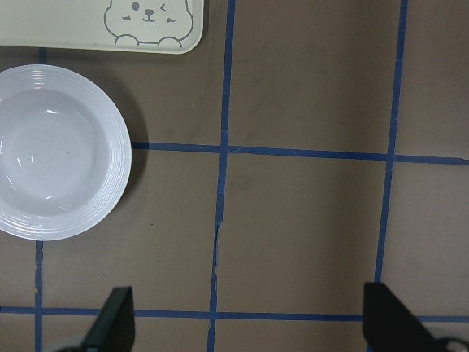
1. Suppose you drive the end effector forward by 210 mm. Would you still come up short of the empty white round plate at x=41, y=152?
Yes.
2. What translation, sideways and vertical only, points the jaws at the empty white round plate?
246 mm to the left; 32 mm up.
